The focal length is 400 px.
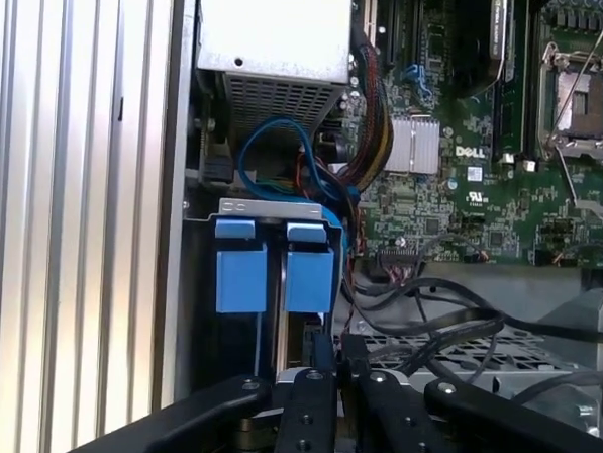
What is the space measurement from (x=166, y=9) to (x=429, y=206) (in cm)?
26.7

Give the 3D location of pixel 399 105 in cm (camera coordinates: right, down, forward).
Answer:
(7.9, -9.7, 31.9)

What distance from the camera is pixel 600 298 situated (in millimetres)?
257

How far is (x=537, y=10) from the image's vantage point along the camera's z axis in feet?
1.066

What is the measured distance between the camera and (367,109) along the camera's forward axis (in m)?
0.249

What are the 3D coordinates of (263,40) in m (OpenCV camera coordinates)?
(-0.016, -0.076, 0.162)

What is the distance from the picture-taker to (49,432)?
31.0 cm

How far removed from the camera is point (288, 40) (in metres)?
0.164

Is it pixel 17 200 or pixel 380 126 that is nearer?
pixel 380 126

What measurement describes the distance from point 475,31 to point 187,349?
28.2 centimetres

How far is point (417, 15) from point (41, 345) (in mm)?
395

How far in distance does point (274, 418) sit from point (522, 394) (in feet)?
0.636

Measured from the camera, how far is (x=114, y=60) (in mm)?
315

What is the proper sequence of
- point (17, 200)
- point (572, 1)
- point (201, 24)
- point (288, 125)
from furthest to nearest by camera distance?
point (572, 1) → point (17, 200) → point (288, 125) → point (201, 24)

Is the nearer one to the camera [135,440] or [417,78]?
[135,440]

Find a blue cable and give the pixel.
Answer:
(306, 146)

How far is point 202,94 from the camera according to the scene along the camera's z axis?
0.183 meters

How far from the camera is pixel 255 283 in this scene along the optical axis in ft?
0.563
